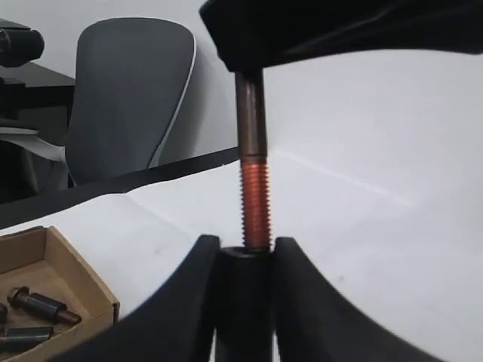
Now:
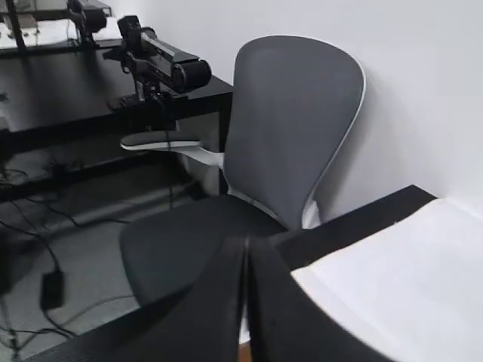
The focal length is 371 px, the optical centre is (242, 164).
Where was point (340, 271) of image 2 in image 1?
[160, 194]
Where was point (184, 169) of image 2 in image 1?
[33, 191]
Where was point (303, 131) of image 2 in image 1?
[142, 101]
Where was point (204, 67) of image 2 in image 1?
[36, 36]
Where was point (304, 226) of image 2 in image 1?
hidden
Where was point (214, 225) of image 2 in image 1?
hidden
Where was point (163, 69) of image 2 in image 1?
out of view
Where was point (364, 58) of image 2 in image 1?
[195, 31]
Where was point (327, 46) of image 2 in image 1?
[162, 21]
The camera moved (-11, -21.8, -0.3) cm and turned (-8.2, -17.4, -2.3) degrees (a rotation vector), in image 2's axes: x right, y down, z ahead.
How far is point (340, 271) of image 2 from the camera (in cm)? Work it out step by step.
Match in image 1: (160, 194)
Lens distortion: small
Without the rotation = (160, 194) rotated by (8.2, 17.4, 2.3) degrees = (274, 139)
Disparity in y = 139 - 271 = -132 px
Pixels from centre = 139 - 164 = -25 px
Depth = (focal length × move down - pixels from centre × move ahead) / disparity = (371 × (-21.8) - (-25) × (-0.3)) / (-132) = (-8087.8 - 7.5) / (-132) = -8095.3 / (-132) = 61.3 cm
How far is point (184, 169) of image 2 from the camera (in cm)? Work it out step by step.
Match in image 1: (33, 191)
Lens distortion: small
Without the rotation = (33, 191) rotated by (8.2, 17.4, 2.3) degrees = (163, 132)
Disparity in y = 132 - 169 = -37 px
Pixels from centre = 132 - 164 = -32 px
Depth = (focal length × move down - pixels from centre × move ahead) / disparity = (371 × (-21.8) - (-32) × (-0.3)) / (-37) = (-8087.8 - 9.6) / (-37) = -8097.4 / (-37) = 218.8 cm
